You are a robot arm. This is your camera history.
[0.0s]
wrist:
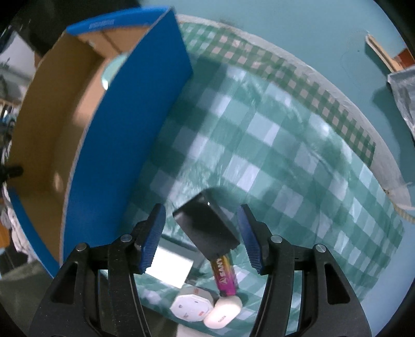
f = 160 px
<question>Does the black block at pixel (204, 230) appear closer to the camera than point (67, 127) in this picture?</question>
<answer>Yep.</answer>
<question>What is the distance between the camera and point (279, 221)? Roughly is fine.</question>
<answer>17 cm.</answer>
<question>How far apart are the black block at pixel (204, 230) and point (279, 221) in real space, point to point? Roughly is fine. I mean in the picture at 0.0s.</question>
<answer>10 cm.</answer>
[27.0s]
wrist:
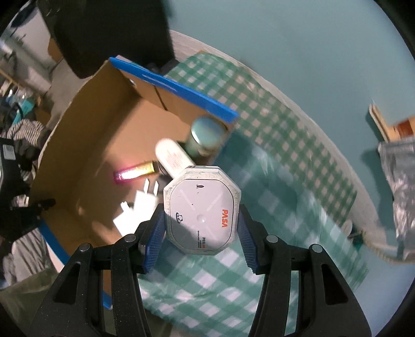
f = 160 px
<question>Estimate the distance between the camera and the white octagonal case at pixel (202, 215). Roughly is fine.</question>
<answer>11 cm.</answer>
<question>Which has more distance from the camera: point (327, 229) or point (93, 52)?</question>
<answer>Point (93, 52).</answer>
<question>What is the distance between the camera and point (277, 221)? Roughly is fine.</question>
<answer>25 cm.</answer>
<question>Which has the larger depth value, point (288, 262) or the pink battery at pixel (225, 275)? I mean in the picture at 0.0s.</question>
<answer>The pink battery at pixel (225, 275).</answer>
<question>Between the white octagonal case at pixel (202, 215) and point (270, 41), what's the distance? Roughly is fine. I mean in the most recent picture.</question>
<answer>63 cm.</answer>
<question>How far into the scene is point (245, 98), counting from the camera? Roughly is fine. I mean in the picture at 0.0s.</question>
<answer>18 cm.</answer>
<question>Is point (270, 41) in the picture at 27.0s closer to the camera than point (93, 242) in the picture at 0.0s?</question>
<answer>Nope.</answer>
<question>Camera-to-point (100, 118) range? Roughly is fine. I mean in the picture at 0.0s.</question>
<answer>9 cm.</answer>
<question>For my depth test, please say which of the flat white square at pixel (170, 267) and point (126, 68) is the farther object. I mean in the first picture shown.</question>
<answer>The flat white square at pixel (170, 267).</answer>
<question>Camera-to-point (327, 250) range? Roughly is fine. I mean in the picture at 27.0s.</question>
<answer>23 cm.</answer>
